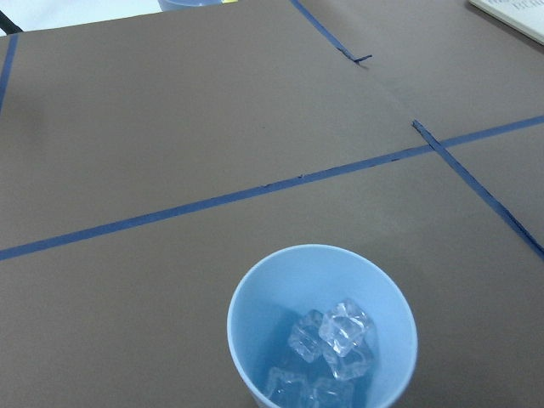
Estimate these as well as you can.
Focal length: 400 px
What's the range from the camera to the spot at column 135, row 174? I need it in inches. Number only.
13.7
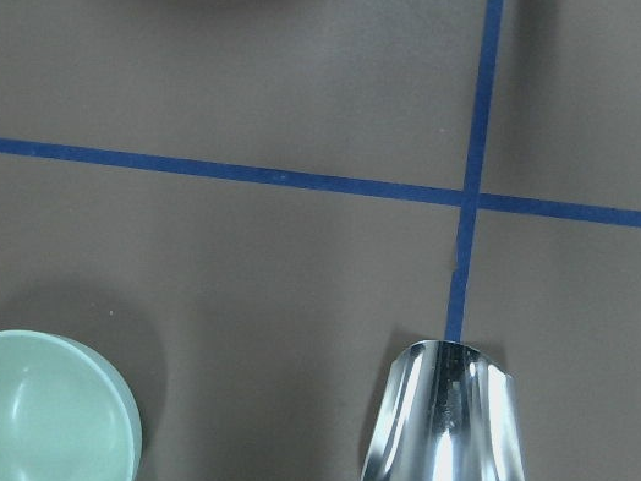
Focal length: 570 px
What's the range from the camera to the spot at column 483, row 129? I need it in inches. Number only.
13.9
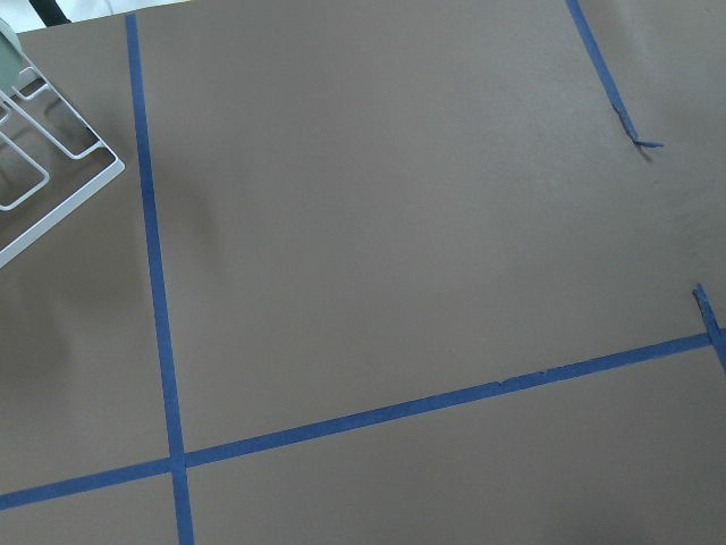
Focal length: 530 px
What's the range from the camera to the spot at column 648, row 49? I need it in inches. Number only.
18.3
